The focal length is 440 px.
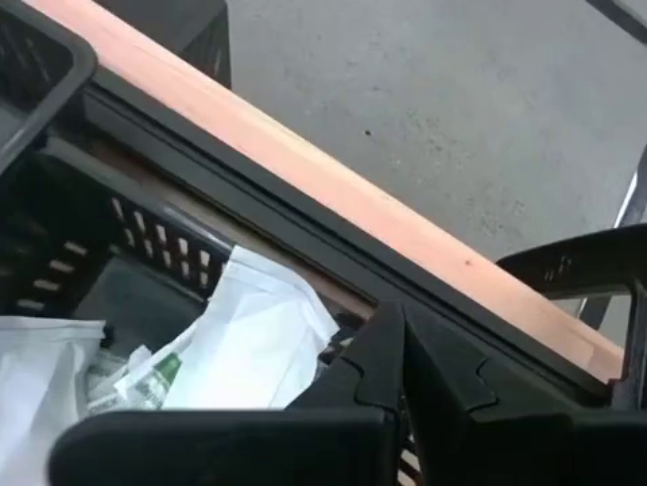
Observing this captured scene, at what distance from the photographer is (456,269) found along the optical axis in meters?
0.183

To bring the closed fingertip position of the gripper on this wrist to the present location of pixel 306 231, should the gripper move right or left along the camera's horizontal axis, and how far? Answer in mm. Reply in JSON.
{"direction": "left", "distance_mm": 25}

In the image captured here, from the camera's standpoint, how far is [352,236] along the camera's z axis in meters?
0.158

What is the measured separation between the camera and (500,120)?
1097mm

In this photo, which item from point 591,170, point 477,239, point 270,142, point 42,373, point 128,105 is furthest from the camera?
point 591,170

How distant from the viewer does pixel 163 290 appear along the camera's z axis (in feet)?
0.529

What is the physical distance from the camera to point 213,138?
15.8cm

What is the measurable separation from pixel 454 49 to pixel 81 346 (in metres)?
1.195

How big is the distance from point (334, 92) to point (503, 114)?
443 millimetres

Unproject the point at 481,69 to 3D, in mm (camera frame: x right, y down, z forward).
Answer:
(418, -456, 1121)

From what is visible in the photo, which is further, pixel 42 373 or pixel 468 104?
pixel 468 104

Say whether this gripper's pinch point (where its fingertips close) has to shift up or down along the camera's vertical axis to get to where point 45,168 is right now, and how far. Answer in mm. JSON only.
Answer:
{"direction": "up", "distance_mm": 38}

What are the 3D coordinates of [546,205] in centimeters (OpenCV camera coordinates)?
(56.7, -9.4, 106.8)

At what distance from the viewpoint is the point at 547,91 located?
1139mm

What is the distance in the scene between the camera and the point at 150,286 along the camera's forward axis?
0.161 metres

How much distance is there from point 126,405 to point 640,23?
166.2cm

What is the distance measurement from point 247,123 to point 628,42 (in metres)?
1.501

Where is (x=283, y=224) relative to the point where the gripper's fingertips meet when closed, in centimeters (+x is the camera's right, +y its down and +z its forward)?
(-3.3, -2.5, 4.9)

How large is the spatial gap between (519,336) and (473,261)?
0.038 m

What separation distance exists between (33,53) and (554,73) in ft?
4.319

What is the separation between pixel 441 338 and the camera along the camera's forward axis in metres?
0.081

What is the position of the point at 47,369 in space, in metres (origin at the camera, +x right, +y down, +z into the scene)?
(-0.079, 0.036, 0.132)

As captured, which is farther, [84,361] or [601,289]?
[601,289]

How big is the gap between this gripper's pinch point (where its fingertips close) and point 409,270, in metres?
0.054

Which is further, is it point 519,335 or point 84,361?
point 519,335

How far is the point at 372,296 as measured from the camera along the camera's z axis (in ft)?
0.519

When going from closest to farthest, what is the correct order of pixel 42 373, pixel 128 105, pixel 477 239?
1. pixel 42 373
2. pixel 128 105
3. pixel 477 239
